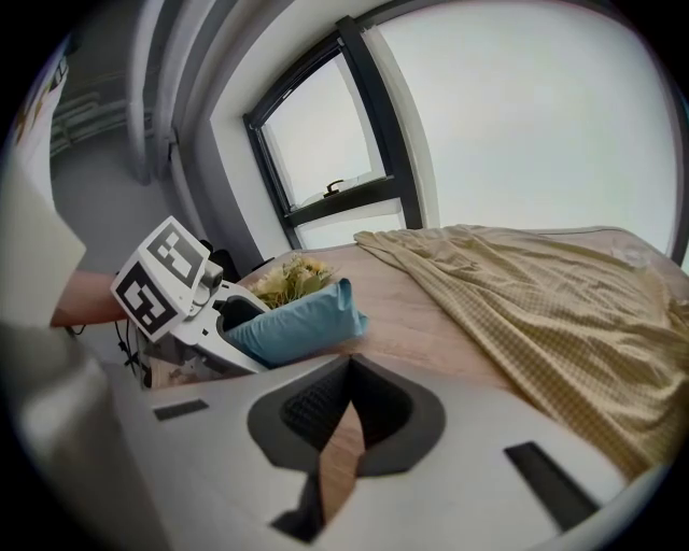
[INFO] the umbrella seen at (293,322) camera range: 16 centimeters.
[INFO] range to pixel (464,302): 17 centimeters.
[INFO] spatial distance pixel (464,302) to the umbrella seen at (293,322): 20 centimeters.
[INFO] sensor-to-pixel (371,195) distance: 76 centimeters.
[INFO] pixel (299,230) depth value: 122 centimeters.
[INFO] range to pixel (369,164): 74 centimeters.
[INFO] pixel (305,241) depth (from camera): 127 centimeters.
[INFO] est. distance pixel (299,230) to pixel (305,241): 10 centimeters.
